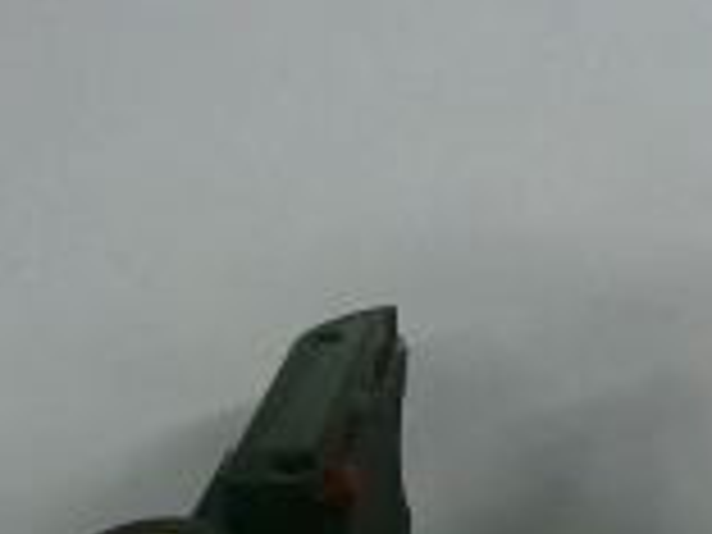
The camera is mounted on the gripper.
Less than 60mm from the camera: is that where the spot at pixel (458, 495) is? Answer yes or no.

No

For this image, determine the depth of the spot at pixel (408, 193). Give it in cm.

Maybe 15.3cm.

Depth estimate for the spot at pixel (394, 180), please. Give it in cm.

Depth: 15.4cm.

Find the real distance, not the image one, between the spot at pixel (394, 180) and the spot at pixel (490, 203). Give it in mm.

Close to 15mm.

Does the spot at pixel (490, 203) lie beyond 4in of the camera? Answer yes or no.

Yes

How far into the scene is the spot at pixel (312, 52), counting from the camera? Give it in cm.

It's about 16.7cm away.

